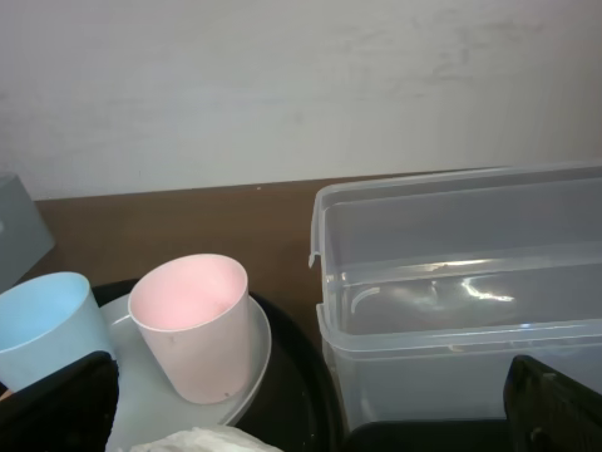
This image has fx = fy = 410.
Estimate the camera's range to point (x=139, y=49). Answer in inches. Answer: Estimated at 22.1 in.
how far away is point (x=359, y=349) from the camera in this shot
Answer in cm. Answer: It's 18.9 cm away.
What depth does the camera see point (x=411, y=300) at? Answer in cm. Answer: The depth is 36.0 cm.
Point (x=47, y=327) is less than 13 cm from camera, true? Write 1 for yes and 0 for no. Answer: 0
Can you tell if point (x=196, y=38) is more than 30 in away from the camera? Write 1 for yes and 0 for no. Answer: 0
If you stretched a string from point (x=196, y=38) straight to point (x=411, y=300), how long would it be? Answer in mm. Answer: approx 442 mm
